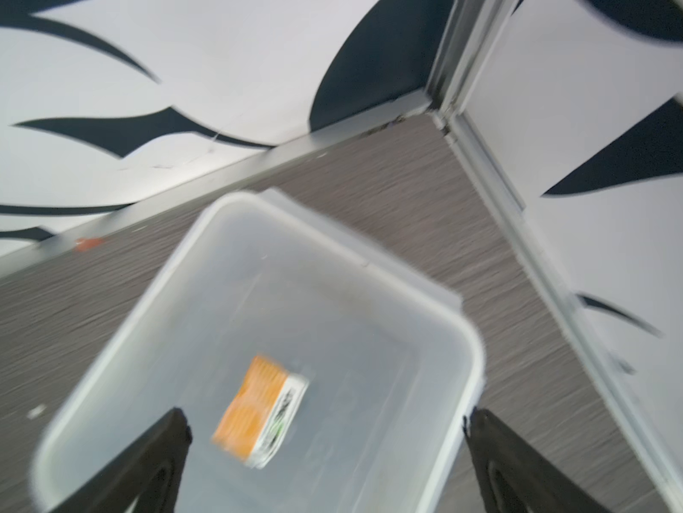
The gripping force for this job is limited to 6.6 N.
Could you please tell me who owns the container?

Sorry, the photo can't tell me that.

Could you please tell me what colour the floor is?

The floor is a greyish brown.

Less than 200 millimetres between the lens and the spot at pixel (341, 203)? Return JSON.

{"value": false}

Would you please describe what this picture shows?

A translucent plastic container holding a small orange and white box sits on the floor near the corner of two white walls with dark curved shapes, with two dark gripper fingers at the bottom edge.

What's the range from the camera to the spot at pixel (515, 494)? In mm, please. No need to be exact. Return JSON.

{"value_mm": 74}

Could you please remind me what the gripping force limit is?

It is 6.6 N.

